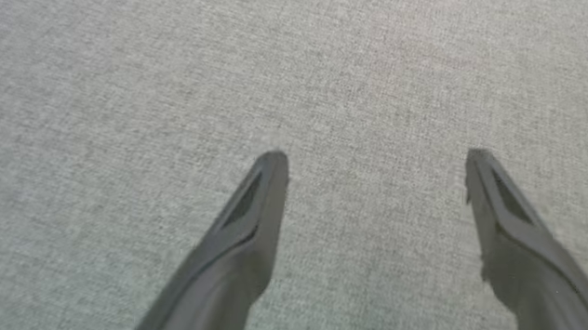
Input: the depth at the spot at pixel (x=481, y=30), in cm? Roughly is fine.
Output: Along the camera's viewing axis, the spot at pixel (x=481, y=30) is 20 centimeters out.
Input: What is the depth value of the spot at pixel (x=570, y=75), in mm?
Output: From where the picture was taken, the spot at pixel (x=570, y=75) is about 186 millimeters away.
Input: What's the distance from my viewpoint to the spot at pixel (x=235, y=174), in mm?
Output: The camera sees the spot at pixel (x=235, y=174) at a depth of 151 millimeters.
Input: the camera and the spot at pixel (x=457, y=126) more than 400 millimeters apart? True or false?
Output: false
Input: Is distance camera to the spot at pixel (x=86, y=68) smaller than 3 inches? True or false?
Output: false
